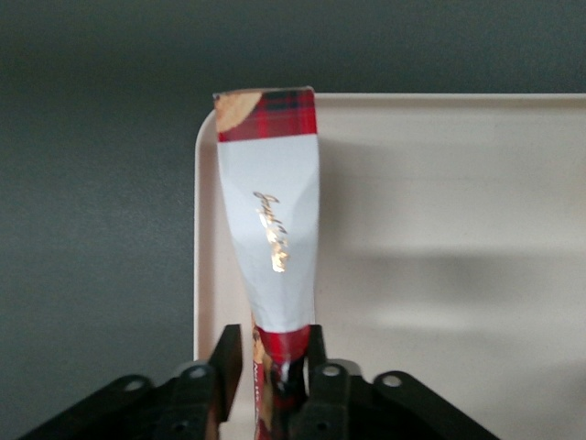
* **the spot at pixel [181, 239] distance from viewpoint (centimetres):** 22.4
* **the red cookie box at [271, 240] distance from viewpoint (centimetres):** 12.1
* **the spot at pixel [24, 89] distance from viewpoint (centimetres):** 22.8
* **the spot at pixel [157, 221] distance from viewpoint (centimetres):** 22.5
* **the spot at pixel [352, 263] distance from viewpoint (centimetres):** 21.7
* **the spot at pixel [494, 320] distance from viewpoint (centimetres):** 21.4
